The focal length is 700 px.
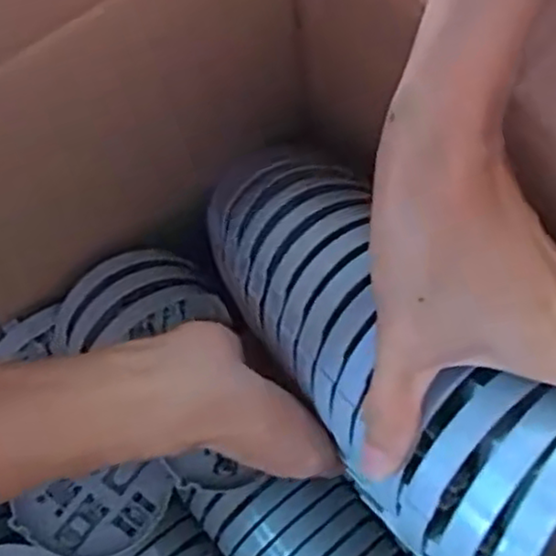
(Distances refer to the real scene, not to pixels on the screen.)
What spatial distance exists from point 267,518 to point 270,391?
221 millimetres

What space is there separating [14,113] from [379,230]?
0.613 ft

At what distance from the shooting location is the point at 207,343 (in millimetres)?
323

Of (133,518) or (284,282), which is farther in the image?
(133,518)

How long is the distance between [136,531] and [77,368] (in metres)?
0.242

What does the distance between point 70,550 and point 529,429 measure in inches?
13.37

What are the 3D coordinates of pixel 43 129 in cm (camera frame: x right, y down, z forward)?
(-11.2, -7.1, 34.8)

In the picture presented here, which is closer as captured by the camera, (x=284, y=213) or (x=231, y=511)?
(x=284, y=213)

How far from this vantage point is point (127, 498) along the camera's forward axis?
1.612 ft

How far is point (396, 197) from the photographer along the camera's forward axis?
0.235 m

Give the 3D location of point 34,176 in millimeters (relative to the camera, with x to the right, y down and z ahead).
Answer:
(-123, -50, 364)

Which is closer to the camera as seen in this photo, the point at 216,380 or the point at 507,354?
the point at 507,354

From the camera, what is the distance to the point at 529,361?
241 mm

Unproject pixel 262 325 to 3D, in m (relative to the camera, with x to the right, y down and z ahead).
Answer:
(-0.007, 0.024, 0.357)

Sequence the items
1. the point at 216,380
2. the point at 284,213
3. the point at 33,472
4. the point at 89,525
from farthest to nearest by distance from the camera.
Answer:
the point at 89,525 → the point at 284,213 → the point at 216,380 → the point at 33,472

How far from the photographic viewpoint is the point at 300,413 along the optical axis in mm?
323

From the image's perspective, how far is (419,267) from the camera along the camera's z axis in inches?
9.27

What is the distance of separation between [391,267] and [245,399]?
0.104 meters

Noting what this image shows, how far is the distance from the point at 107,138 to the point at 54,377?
0.144m

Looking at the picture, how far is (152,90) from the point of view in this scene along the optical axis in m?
0.356

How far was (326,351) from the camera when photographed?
0.307 m

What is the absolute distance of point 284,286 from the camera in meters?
0.337

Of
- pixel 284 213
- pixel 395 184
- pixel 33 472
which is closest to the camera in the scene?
pixel 395 184
